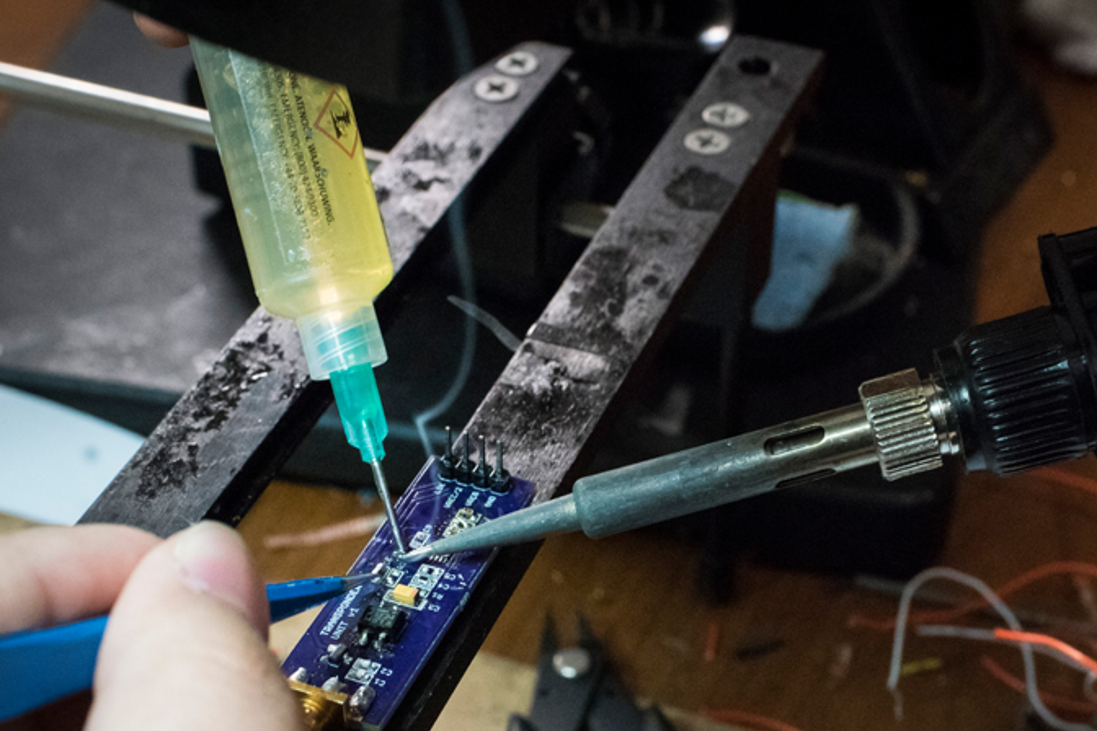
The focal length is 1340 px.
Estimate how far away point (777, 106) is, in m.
0.23
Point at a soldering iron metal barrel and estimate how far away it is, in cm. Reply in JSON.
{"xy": [723, 470], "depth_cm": 17.4}
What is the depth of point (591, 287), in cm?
20.4
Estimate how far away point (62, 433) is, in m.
0.25
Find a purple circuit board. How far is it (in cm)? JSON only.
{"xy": [402, 598], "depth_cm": 17.1}
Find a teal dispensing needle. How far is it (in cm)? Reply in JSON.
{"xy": [366, 428], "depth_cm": 18.3}
